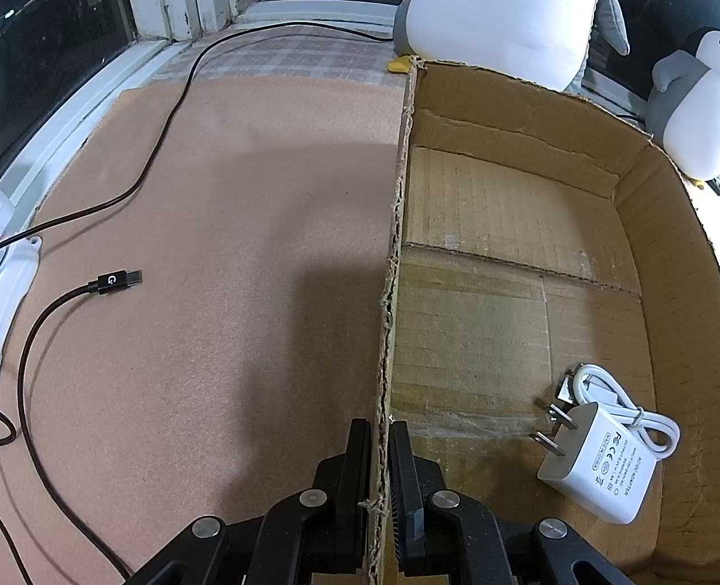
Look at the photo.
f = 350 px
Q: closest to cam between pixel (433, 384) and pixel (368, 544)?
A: pixel (368, 544)
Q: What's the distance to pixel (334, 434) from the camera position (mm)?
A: 131 mm
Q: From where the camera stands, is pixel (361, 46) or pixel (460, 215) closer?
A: pixel (460, 215)
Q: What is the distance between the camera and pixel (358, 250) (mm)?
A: 171 mm
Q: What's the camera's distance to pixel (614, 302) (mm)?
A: 162 mm
